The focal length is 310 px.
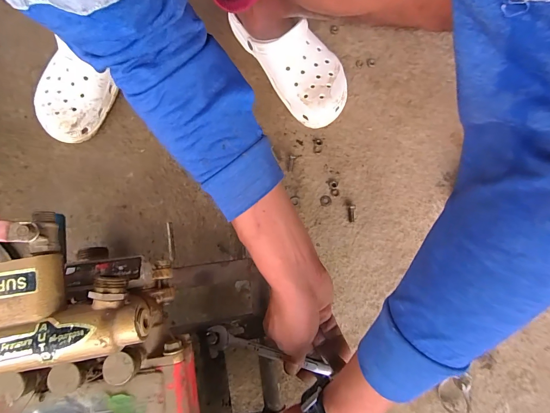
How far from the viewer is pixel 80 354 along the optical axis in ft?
0.59

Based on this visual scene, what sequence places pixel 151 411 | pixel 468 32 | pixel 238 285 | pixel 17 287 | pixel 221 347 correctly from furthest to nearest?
pixel 238 285 > pixel 221 347 > pixel 151 411 > pixel 17 287 > pixel 468 32

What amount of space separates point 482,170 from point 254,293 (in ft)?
0.97

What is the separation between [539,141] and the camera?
167mm

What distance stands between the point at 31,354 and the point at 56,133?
408mm

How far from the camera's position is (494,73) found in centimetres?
16.4

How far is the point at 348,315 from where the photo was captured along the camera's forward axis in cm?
47.3

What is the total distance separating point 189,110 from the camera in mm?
270

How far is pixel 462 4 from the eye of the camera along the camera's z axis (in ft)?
0.51

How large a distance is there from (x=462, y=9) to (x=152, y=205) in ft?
1.51

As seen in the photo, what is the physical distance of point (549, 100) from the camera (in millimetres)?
152

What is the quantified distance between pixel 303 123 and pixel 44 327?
43.7 cm

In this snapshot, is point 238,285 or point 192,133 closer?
point 192,133

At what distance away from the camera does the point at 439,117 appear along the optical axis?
0.54m

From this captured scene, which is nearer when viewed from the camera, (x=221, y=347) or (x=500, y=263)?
(x=500, y=263)

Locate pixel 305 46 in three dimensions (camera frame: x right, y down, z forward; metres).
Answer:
(0.050, -0.258, 0.494)

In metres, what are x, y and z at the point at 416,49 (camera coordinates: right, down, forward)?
(0.258, -0.287, 0.560)

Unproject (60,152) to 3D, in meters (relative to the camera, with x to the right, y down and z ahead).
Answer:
(-0.358, -0.090, 0.511)

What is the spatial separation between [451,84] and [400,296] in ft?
1.55

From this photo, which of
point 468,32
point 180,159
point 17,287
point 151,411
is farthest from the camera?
point 180,159

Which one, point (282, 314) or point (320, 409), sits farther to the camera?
point (282, 314)

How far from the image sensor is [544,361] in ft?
1.54

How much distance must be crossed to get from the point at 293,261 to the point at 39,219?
204mm
